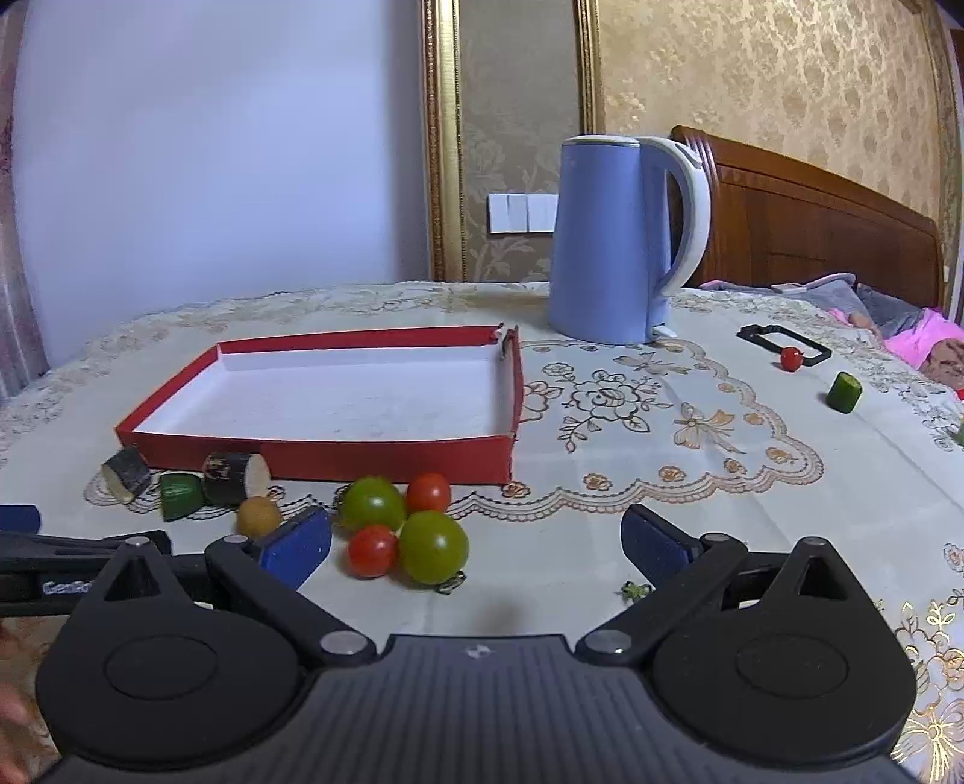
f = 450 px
If the picture were rotated 90 degrees to the right, would the blue kettle sit above or below the green fruit seen at (x=433, y=543)?
Below
A point one quarter of the way from the blue kettle toward the green fruit seen at (x=433, y=543) lies on which side of the blue kettle, left or right?
Left
After exchanging the positions of the blue kettle and the green fruit seen at (x=433, y=543), would the camera see the green fruit seen at (x=433, y=543) as the nearer of the two?
No
If someone subtracted the length of the blue kettle from the length of the green fruit seen at (x=433, y=543) and got a negative number, did they make an error?
No
Claim one says the green fruit seen at (x=433, y=543) is the smaller object; claim two says the blue kettle is the smaller object. Which is right, claim two or claim one?
Claim one
Suppose a lens blur is added that grows stronger with distance from the camera. Which of the green fruit seen at (x=433, y=543) or the blue kettle would be more blurred?
The blue kettle
